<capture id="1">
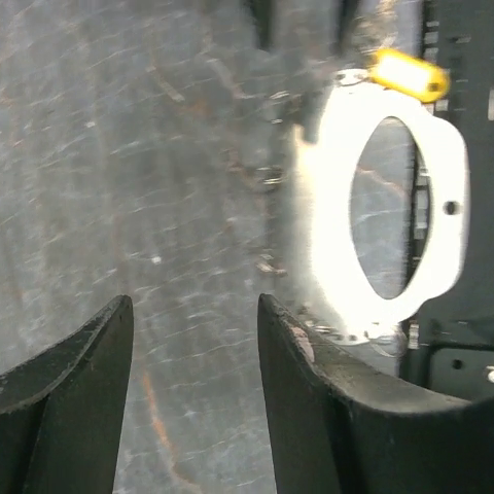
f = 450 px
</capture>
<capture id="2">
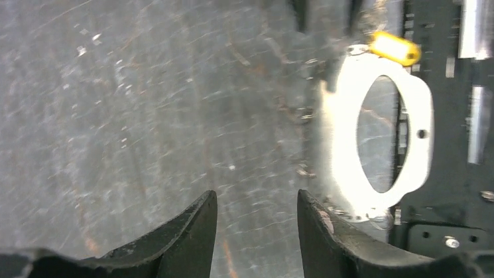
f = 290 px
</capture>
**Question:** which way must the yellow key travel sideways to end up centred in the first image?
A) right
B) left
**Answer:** B

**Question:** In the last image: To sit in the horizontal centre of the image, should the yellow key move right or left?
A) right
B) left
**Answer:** B

